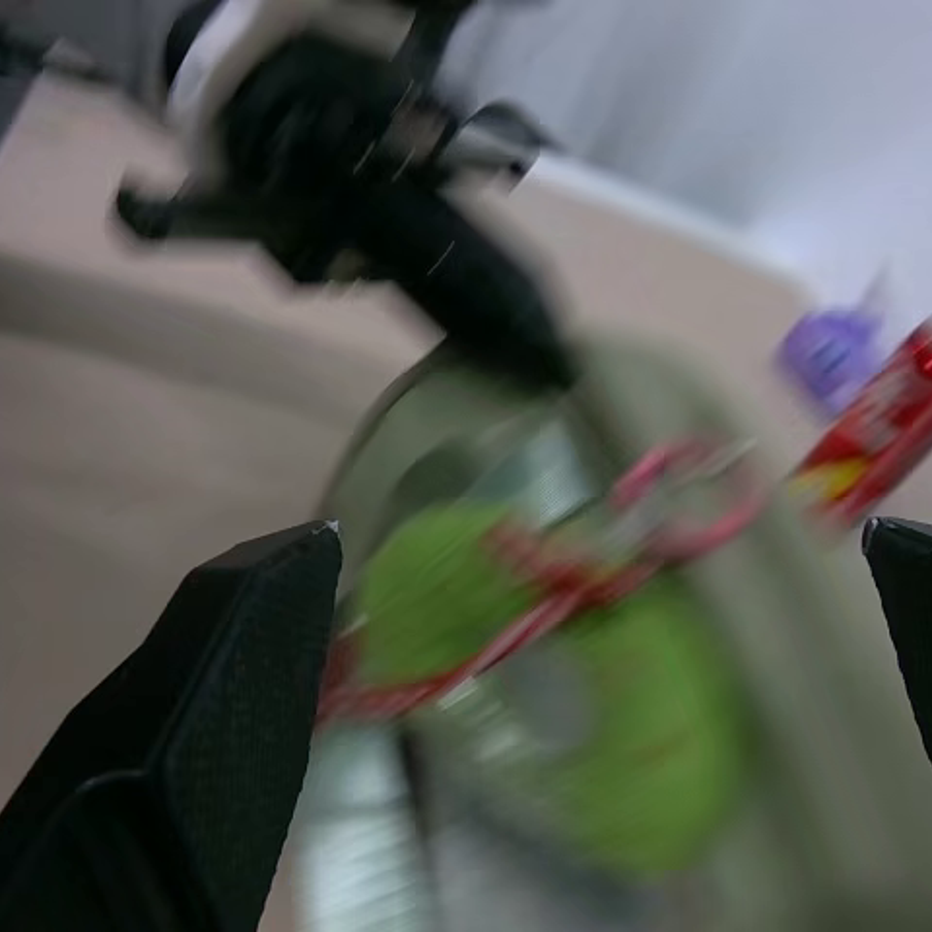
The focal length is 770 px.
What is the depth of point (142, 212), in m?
0.15
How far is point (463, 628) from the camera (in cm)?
14.8
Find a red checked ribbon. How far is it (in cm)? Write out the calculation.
Position in the image: (571, 583)
Opposite edges: (499, 525), (554, 630)
Size in the image = √((554 - 499)² + (630 - 525)²) = 119 px
Physical size ≈ 2.2 cm
Depth = focal length × physical size / size in the image = 770 × 2.2 / 119 = 14.2 cm
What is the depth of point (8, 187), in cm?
37.7
